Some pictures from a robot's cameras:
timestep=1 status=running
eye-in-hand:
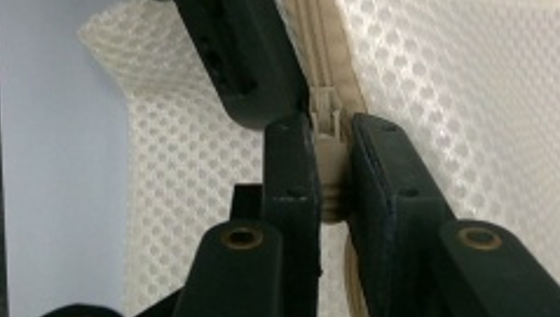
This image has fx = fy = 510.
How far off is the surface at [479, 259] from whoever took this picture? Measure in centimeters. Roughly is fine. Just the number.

6

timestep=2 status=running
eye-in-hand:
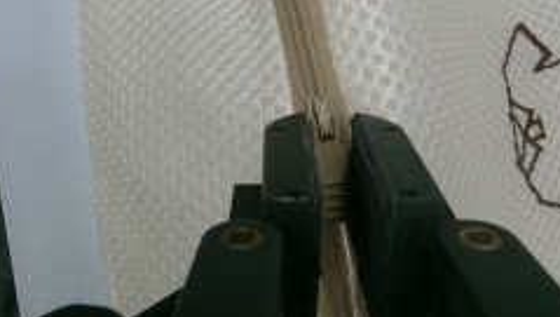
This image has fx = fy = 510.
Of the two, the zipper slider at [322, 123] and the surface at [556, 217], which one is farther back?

surface at [556, 217]

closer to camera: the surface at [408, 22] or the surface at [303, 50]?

surface at [303, 50]

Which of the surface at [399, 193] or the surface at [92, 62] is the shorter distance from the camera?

surface at [399, 193]

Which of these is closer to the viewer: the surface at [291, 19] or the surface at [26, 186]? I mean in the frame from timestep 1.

surface at [291, 19]

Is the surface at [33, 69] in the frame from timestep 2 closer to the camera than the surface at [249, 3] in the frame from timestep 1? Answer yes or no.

No

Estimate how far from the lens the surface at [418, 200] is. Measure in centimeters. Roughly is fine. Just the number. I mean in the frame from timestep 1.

7

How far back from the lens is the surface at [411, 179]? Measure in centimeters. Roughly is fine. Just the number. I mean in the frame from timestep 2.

8

